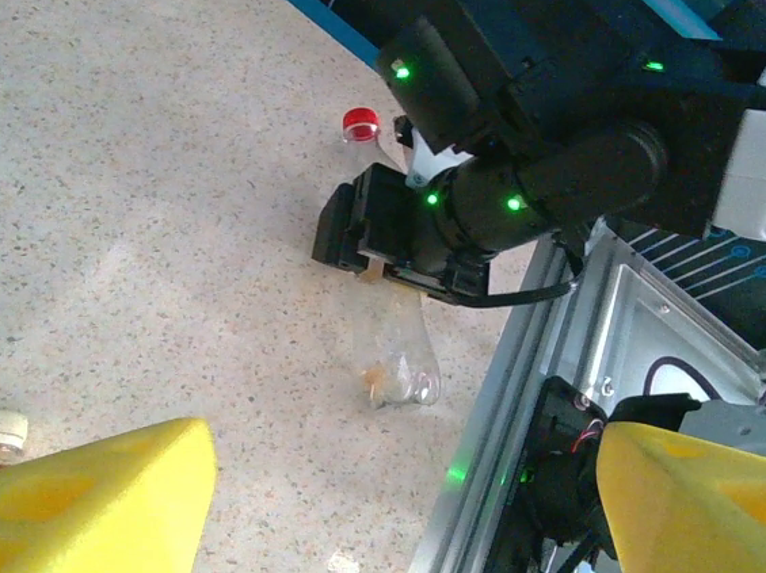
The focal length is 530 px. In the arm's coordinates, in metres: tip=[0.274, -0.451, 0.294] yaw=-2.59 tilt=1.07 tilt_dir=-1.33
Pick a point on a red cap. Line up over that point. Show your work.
Red cap: at (359, 121)
Spot straight below the gripper: (182, 518)
Offset right in the image: about 0.076 m
Offset up in the image: about 0.302 m
Image right, in the arm's axes = (cos(yaw), sin(yaw)) = (cos(-2.59), sin(-2.59)) = (-0.852, -0.524)
Image up, in the arm's axes = (-sin(yaw), cos(yaw)) = (0.524, -0.852)
Move = offset right * image right + offset up * image up = 0.076 * (-0.852, -0.524) + 0.302 * (0.524, -0.852) = (0.093, -0.297) m
Target = tip + move = (0.274, -0.451) + (0.093, -0.297) = (0.367, -0.748) m
Length of the move = sqrt(0.093^2 + (-0.297)^2) = 0.311 m
Lined up before moving (within 0.02 m)? 0.311 >= 0.02, so no
